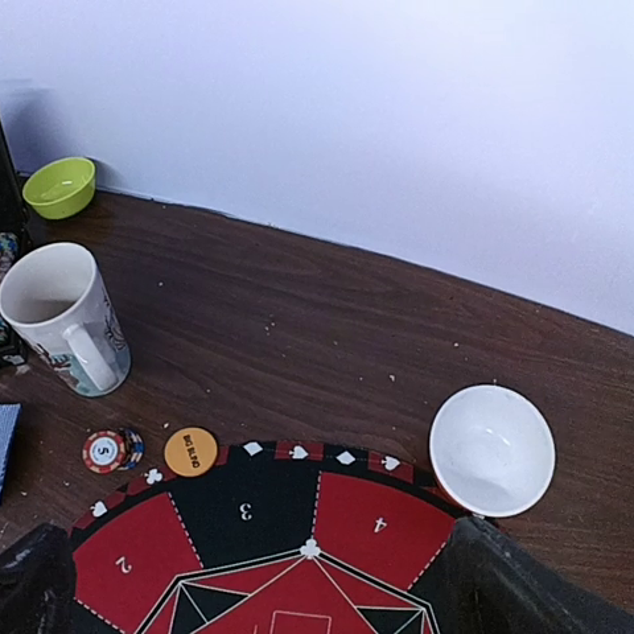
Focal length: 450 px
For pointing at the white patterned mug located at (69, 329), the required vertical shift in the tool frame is down.
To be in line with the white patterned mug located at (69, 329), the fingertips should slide 14.5 centimetres left.
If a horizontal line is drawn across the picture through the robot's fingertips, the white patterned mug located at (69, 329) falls above it.
